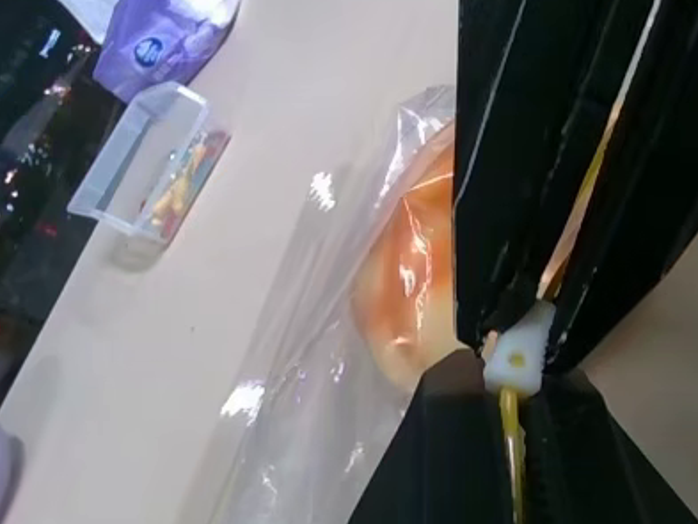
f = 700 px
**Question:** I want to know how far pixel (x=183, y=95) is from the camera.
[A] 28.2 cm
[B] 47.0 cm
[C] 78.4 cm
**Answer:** B

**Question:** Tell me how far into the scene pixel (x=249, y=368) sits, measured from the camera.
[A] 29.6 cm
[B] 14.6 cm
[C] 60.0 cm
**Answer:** A

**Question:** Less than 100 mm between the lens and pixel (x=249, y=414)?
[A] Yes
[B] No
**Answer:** B

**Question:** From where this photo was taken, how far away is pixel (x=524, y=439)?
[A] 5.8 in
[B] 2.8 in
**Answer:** B

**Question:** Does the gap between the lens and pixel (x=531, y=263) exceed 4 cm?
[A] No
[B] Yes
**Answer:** B

